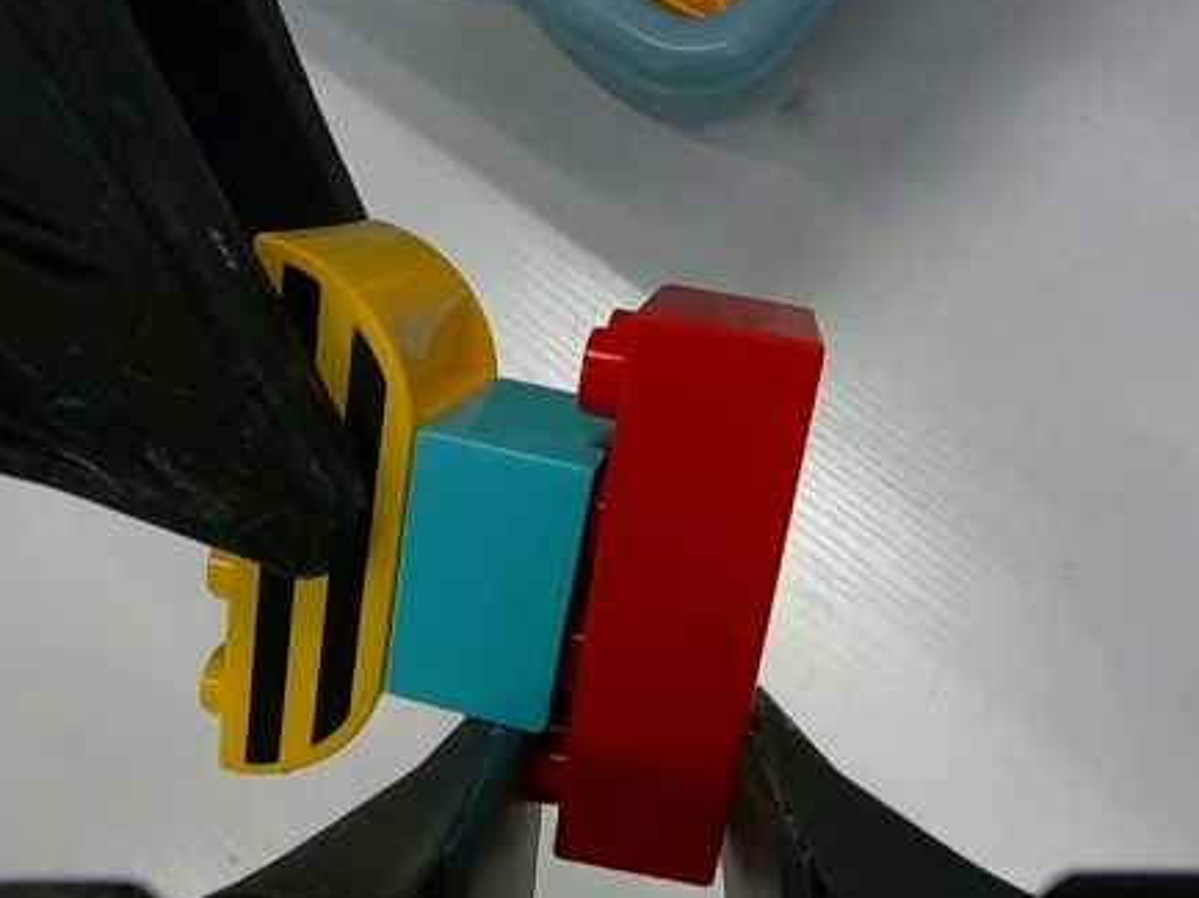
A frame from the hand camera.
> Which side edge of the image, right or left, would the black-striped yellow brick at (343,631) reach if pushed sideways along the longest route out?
right
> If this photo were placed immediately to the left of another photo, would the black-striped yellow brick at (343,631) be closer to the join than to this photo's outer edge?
no
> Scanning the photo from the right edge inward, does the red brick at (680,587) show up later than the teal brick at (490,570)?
no
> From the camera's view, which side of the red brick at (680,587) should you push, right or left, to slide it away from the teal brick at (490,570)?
left
